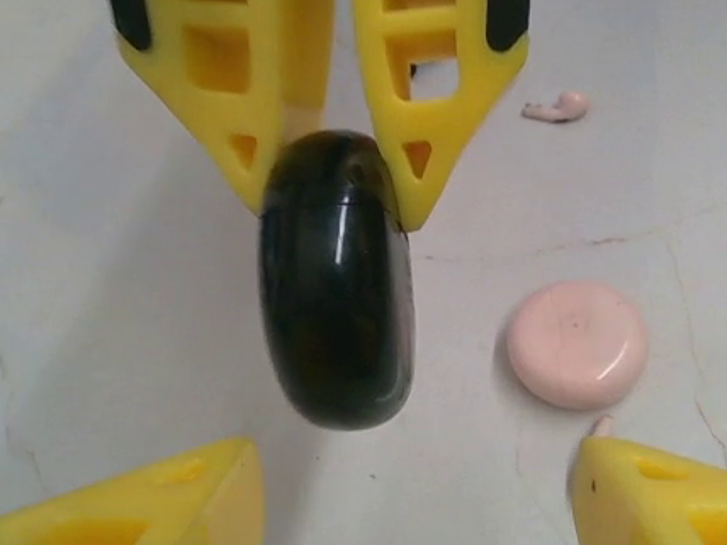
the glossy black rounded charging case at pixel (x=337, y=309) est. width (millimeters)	25
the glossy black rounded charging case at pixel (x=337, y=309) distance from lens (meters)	0.09
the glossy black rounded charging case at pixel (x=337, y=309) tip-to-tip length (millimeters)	46
